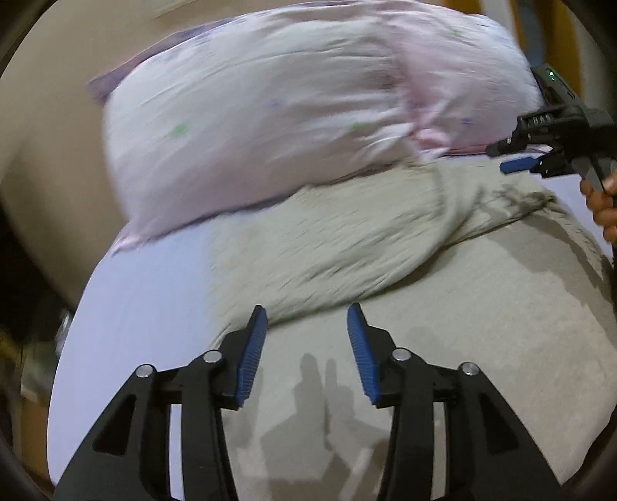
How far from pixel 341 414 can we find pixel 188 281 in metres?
0.20

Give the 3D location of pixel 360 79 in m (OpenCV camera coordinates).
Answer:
(0.076, -0.253, 0.275)

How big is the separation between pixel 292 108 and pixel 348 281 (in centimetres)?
25.1

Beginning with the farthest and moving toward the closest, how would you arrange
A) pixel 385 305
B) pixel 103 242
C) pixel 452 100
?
pixel 103 242 → pixel 452 100 → pixel 385 305

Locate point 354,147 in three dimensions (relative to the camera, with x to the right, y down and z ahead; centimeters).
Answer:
(6.5, -14.7, 30.8)

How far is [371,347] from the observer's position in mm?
84

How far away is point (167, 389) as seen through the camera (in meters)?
0.06

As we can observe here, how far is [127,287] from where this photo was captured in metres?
0.26

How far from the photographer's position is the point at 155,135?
284mm

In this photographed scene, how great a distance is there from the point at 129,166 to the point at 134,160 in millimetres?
12

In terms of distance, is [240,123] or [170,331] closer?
[170,331]

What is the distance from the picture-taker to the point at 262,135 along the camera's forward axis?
30.5cm

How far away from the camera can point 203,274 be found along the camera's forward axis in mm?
243

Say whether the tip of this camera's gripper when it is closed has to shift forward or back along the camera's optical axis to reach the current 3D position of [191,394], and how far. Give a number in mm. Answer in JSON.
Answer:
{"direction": "back", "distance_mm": 73}

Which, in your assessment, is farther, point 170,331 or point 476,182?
point 476,182

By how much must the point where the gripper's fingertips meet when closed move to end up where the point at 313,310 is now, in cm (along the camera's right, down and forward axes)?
(0.4, 1.1, 5.7)

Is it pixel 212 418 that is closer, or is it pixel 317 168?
pixel 212 418

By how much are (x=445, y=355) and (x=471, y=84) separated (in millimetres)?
472

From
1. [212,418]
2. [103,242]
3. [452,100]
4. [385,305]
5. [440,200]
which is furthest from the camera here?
[103,242]

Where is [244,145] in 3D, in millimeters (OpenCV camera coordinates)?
(-91, -153, 307)

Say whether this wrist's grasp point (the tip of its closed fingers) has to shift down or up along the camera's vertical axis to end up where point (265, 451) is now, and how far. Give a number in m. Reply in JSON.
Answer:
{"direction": "down", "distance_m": 0.087}

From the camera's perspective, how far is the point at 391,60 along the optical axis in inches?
10.68

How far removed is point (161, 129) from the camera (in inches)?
11.21

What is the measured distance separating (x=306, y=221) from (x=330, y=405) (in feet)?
0.65

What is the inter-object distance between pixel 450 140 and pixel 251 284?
0.42 meters

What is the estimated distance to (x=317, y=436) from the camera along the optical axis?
0.365ft

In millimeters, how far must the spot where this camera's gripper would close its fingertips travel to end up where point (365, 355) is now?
52
